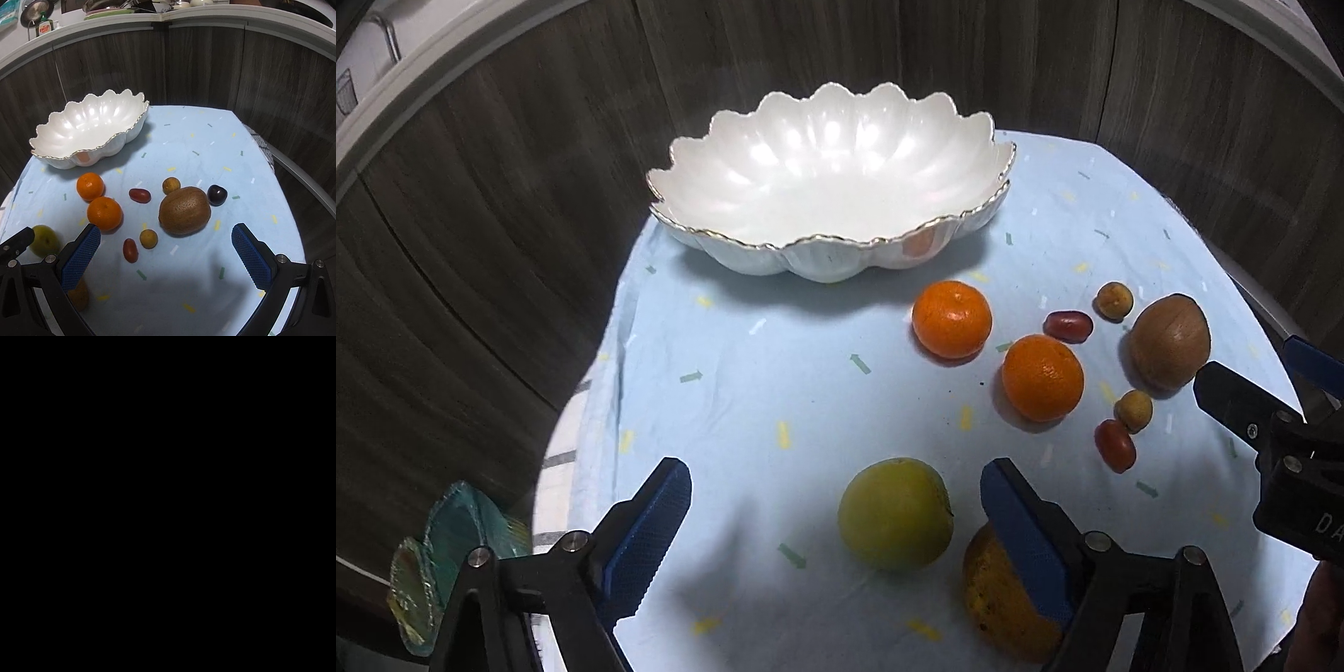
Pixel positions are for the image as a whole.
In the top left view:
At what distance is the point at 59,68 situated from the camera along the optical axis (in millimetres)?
375

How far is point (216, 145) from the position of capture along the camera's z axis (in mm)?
312

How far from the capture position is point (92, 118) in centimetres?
39.6

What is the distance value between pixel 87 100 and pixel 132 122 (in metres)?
0.174

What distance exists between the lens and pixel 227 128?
0.356 m

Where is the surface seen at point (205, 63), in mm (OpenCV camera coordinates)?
(125, -357, 443)

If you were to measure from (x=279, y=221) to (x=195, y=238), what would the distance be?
0.133 m

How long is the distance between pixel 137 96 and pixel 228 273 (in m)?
0.396

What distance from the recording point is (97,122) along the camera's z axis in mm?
394

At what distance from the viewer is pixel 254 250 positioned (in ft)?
0.231

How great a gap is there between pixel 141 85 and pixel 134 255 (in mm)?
658

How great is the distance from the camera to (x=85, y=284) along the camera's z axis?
13.6cm

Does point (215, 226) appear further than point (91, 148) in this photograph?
No

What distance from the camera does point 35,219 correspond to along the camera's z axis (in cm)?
19.6

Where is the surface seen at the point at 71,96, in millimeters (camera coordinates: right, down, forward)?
(-357, -273, 470)

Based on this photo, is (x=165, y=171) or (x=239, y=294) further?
(x=165, y=171)

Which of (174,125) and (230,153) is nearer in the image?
(230,153)

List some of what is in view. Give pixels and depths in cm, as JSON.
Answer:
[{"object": "brown kiwi-like fruit", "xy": [184, 210], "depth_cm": 16.8}, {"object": "dark plum", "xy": [217, 195], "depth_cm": 20.9}]
